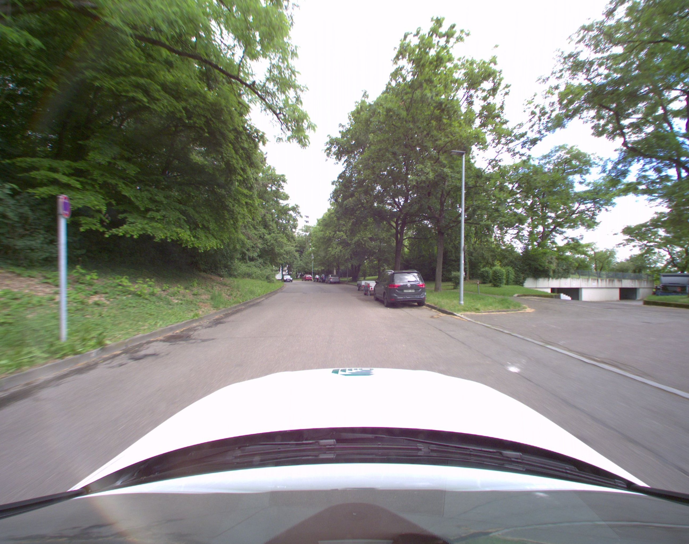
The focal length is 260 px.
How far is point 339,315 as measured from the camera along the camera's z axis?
929 cm

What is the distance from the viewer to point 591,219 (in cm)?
2784

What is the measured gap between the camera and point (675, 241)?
12.1 metres

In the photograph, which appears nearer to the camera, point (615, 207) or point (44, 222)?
point (44, 222)

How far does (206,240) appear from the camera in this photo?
11357 mm

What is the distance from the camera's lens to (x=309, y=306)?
11.9 m

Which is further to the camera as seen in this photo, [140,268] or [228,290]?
[228,290]

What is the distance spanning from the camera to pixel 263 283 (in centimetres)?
2438

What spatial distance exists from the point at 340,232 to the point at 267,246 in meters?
12.6

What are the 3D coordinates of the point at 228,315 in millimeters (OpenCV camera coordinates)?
(-4600, 1678, 9816)

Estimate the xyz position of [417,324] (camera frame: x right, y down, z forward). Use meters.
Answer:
(2.00, 1.56, 7.56)

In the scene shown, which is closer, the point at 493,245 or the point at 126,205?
the point at 126,205

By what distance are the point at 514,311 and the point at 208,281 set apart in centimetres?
1523

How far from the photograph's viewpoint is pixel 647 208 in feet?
45.6

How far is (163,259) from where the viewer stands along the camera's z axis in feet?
46.3

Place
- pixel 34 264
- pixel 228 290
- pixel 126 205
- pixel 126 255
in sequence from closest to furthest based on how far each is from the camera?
1. pixel 34 264
2. pixel 126 205
3. pixel 126 255
4. pixel 228 290

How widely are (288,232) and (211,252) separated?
22.9 metres

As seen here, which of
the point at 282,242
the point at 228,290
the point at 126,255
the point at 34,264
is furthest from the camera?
the point at 282,242

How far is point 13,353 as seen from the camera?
4.00 metres

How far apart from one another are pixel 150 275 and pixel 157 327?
637cm

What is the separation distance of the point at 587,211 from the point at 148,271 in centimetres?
4018

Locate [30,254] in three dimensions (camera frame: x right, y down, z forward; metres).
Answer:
(-8.89, -0.45, 7.19)

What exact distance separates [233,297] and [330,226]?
1109 inches
